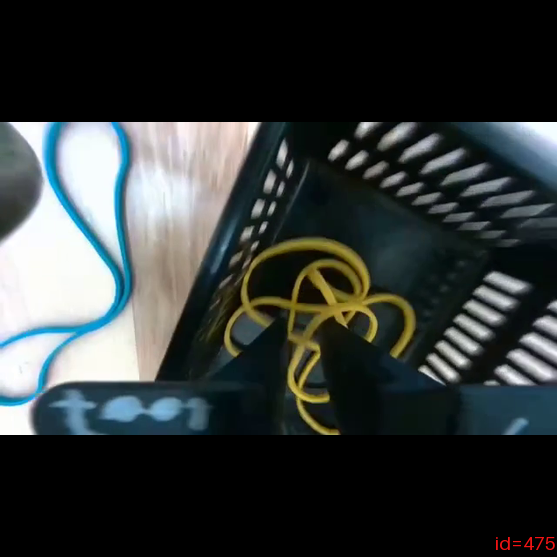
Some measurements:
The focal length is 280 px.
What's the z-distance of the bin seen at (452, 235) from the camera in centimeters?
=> 10.8 centimeters
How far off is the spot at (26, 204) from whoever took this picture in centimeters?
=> 10.5 centimeters
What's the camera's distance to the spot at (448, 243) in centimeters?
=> 11.1 centimeters
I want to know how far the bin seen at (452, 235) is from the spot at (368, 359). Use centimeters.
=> 6.9 centimeters
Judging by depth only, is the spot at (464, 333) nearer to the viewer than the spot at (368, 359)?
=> No
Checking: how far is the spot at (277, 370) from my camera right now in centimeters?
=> 6.6 centimeters
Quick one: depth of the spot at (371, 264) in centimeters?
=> 11.5 centimeters
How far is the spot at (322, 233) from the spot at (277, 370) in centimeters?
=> 6.1 centimeters
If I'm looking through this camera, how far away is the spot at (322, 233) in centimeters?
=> 11.0 centimeters
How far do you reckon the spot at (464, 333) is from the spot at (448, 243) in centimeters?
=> 3.7 centimeters
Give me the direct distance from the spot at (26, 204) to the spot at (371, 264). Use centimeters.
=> 13.5 centimeters
